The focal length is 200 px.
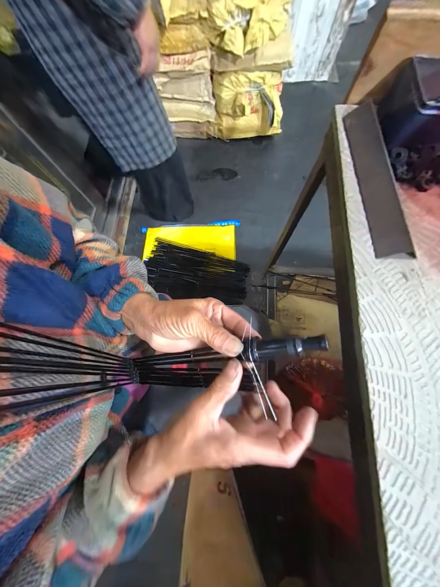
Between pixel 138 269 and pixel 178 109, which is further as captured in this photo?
pixel 178 109

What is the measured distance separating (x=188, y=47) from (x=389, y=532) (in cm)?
173.8

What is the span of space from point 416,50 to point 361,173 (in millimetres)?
159

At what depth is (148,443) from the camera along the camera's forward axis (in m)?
0.193

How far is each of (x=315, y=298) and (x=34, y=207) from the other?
103.1cm

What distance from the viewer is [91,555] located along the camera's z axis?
0.184m

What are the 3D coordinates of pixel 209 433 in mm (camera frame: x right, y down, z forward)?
(-9, 116, 170)

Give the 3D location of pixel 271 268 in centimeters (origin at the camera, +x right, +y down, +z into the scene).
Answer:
(24.8, -11.9, 98.4)

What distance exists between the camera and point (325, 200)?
3.440 ft

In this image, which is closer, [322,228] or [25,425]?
[25,425]

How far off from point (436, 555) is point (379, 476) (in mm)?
72

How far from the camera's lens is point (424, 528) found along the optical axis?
0.192 m

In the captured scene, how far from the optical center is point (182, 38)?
1003 millimetres

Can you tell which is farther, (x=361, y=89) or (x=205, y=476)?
(x=205, y=476)

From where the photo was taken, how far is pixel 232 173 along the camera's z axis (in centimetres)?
137.6

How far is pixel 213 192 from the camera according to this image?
1.336 meters

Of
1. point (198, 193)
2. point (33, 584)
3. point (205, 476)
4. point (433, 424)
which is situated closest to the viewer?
point (33, 584)

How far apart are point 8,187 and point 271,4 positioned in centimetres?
145.7

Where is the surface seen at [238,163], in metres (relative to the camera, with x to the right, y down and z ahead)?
(0.125, -0.880, 1.385)

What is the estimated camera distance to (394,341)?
0.235 m

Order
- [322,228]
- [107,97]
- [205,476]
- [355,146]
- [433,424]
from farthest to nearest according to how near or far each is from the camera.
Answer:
1. [322,228]
2. [205,476]
3. [107,97]
4. [355,146]
5. [433,424]

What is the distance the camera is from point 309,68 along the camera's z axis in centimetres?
151.9

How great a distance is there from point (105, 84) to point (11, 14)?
0.558 m
